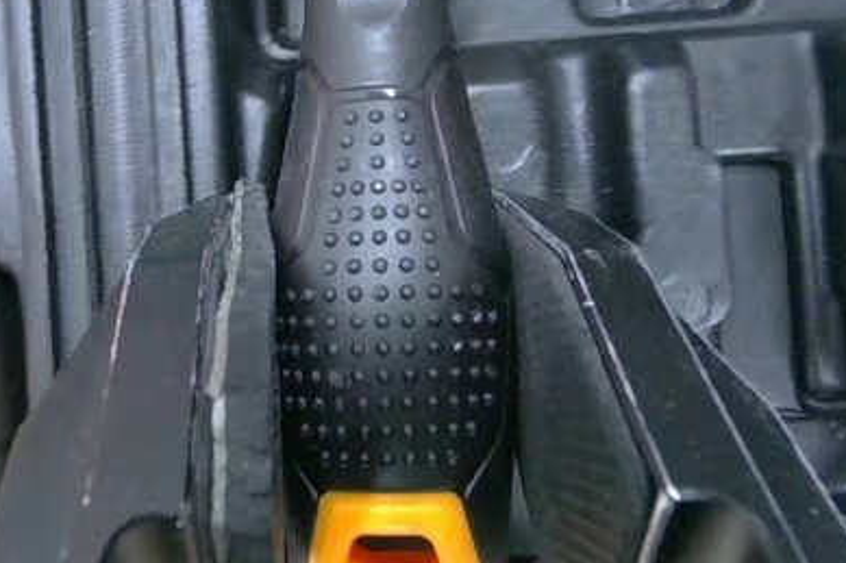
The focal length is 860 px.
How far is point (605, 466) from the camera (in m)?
0.061
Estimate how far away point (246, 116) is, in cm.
10.7
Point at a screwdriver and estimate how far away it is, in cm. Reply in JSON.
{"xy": [394, 290], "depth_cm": 7.8}
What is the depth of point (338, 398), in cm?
7.8
